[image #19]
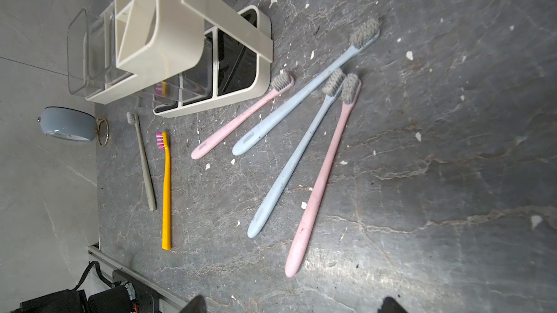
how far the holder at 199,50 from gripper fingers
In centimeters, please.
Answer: Approx. 17.9 cm.
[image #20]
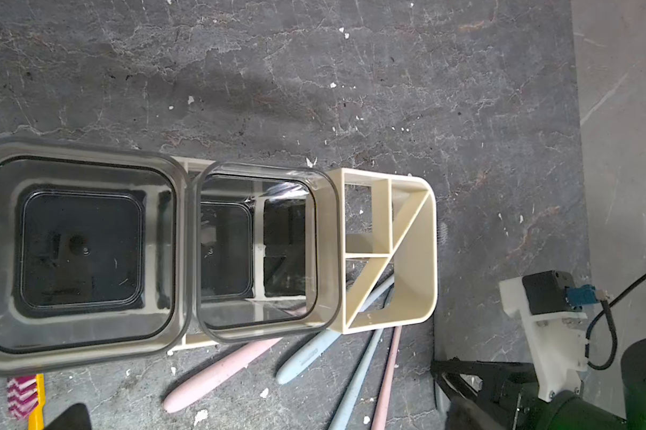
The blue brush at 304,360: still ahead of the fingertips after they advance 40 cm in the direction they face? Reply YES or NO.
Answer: NO.
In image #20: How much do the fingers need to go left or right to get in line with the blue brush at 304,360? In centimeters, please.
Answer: Right: 2.8 cm.
